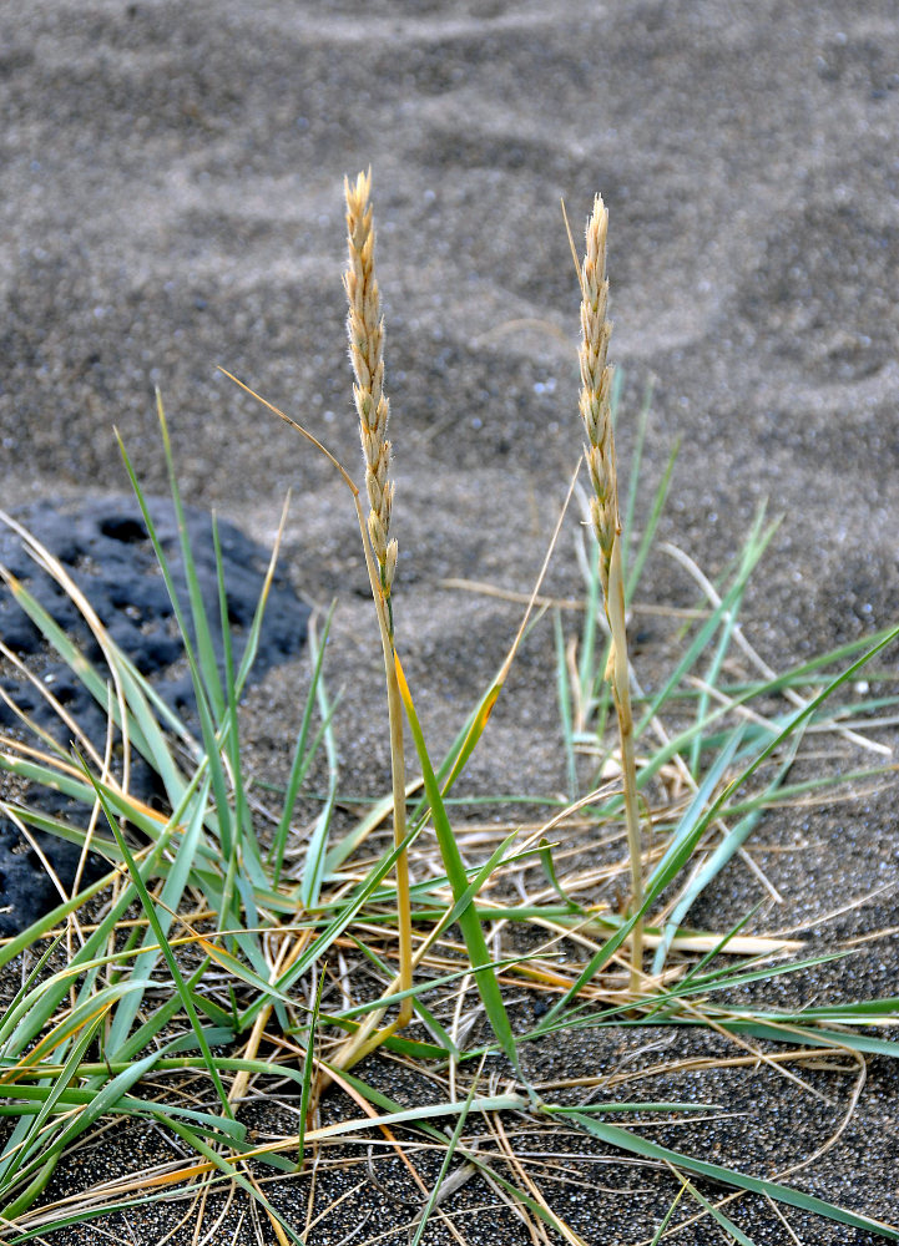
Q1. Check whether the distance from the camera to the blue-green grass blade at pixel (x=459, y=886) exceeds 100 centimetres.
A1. no

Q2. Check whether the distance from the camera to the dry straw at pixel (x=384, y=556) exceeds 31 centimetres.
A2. yes

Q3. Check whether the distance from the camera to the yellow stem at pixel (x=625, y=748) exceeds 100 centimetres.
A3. no

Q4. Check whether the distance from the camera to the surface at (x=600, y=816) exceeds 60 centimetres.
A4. yes

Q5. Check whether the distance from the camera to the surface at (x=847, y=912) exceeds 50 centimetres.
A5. yes

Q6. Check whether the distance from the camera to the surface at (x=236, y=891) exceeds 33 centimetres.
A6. yes

